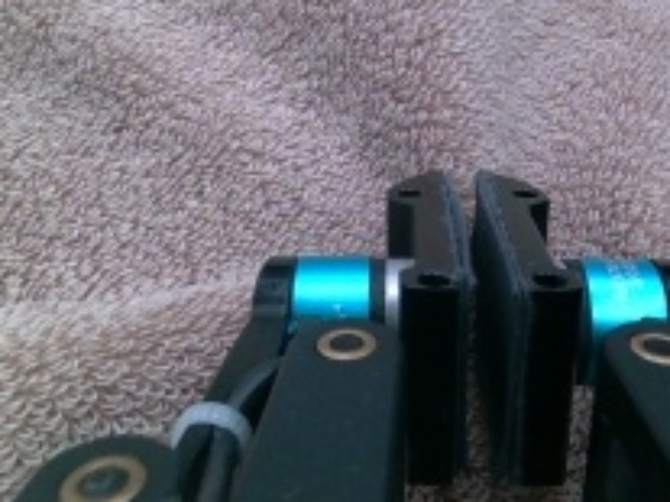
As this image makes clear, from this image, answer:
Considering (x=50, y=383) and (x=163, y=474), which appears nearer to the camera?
(x=163, y=474)

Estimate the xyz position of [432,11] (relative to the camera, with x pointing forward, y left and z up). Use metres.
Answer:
(0.158, -0.023, 0.055)

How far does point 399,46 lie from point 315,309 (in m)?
0.087

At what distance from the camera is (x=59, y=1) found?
0.148 m

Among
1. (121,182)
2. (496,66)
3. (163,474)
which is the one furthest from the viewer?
(496,66)

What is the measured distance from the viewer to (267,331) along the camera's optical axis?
0.081 m

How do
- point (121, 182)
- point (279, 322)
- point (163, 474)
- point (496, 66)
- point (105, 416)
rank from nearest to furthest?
point (163, 474) < point (279, 322) < point (105, 416) < point (121, 182) < point (496, 66)

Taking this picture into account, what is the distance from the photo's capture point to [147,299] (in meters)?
0.118

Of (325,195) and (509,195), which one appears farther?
(325,195)

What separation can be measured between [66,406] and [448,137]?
86 mm

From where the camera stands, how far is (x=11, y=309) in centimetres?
11.7

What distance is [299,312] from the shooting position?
0.278 ft

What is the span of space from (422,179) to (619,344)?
4.8 cm

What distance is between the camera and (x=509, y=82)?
0.510 feet

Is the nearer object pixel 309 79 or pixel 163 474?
pixel 163 474

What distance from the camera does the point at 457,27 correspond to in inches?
6.20

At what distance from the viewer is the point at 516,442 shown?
8.2 centimetres

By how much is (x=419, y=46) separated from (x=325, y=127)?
30 mm

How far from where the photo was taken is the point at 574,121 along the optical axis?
15.1 cm

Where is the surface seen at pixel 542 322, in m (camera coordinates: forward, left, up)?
(0.078, -0.023, -0.008)

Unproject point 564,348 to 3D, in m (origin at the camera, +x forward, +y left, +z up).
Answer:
(0.079, -0.026, -0.011)

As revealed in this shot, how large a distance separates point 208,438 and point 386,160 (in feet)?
0.283
